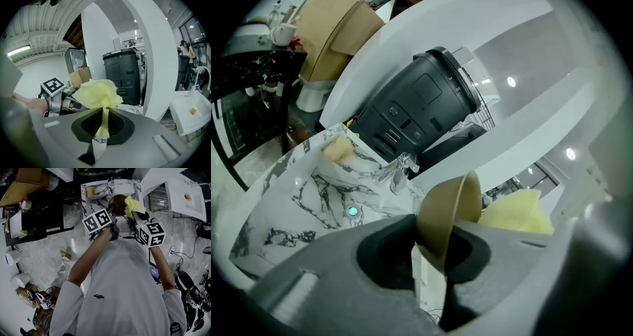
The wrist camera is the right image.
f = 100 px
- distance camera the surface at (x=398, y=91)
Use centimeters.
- 51.1 centimeters.
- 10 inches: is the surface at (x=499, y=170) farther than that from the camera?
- Yep.
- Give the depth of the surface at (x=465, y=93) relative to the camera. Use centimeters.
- 51.7 centimeters.
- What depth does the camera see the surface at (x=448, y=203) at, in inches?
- 3.3 inches.
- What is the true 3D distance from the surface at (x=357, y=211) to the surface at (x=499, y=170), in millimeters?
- 669 millimeters.
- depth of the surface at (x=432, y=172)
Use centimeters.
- 69.5 centimeters.
